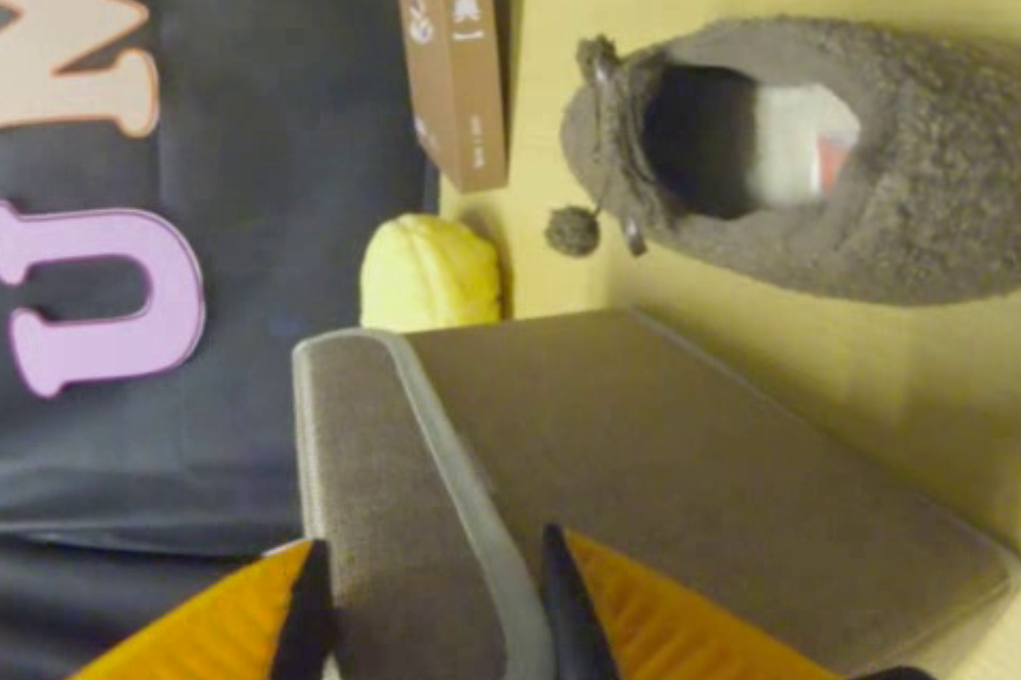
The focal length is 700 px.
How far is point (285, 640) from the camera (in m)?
0.099
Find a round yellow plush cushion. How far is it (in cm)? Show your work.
Pixel: (428, 285)
Endpoints: (362, 272), (498, 272)
Apparent size = 498 − 362 = 136 px
Physical size ≈ 11.3 cm
Distance from the camera = focal length × physical size ÷ apparent size = 700 × 11.3 ÷ 136 = 58.2 cm
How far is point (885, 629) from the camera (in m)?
0.112
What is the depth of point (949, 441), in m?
0.165
